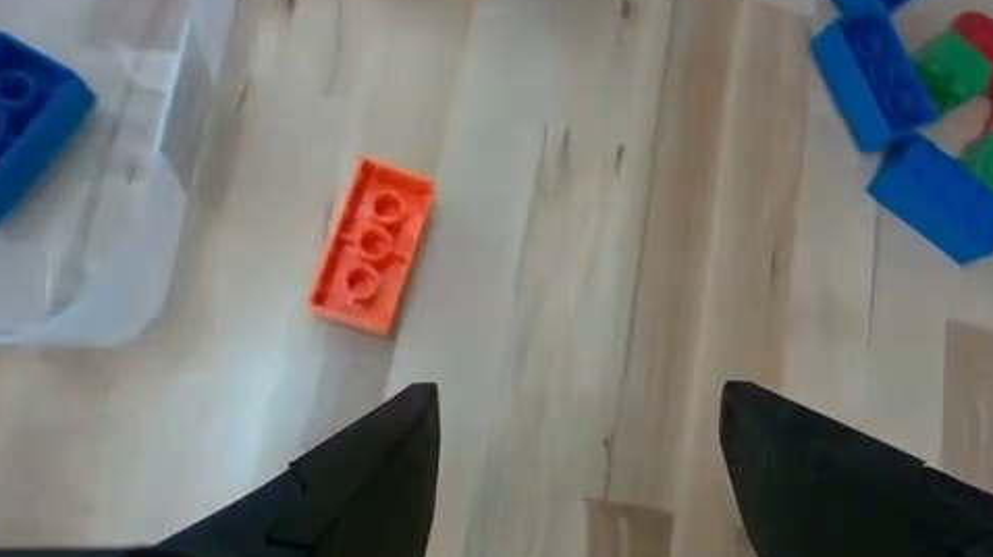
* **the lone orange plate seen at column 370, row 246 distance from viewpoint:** 26.6 centimetres
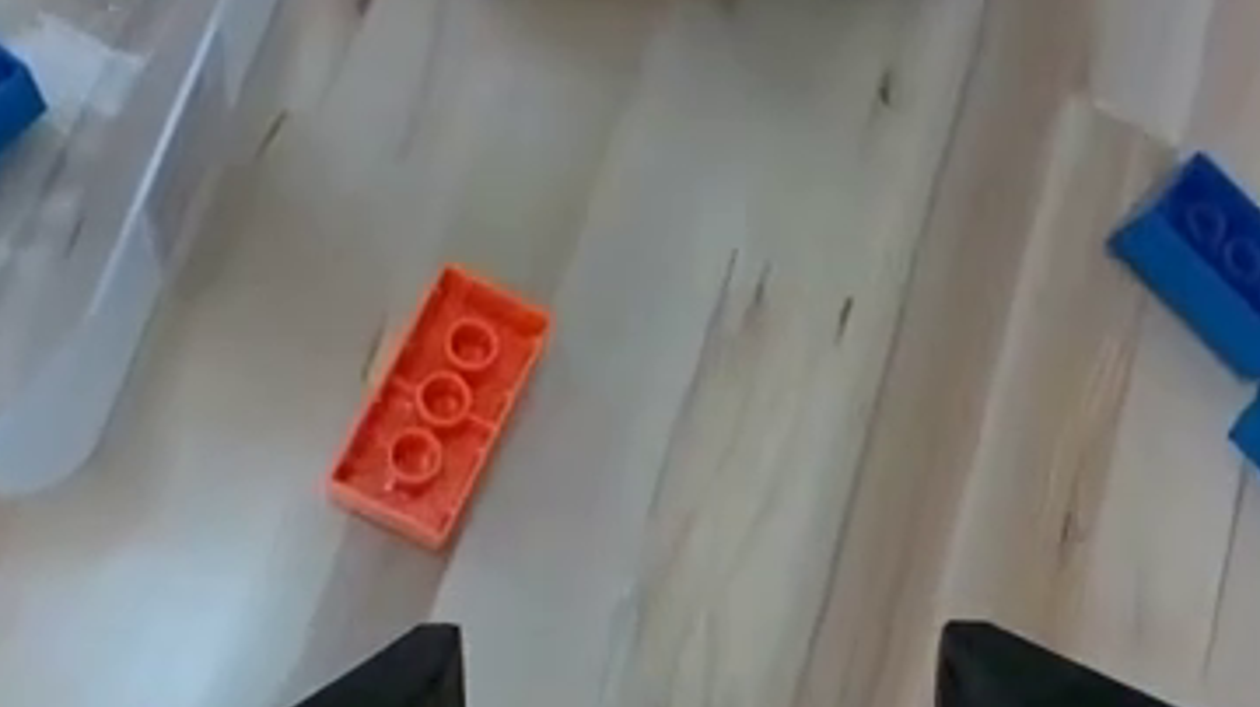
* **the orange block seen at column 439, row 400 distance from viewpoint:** 28.3 centimetres
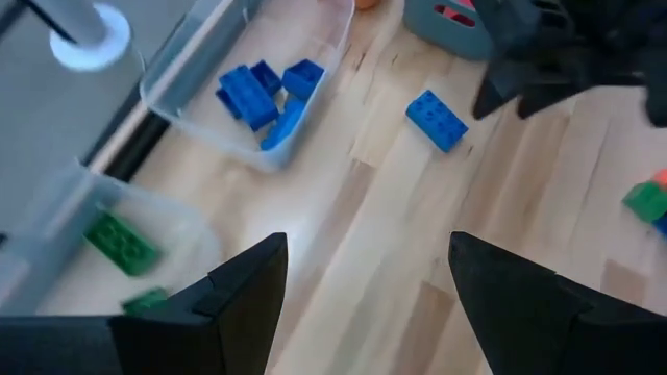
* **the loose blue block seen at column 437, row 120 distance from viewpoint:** 37.0 centimetres
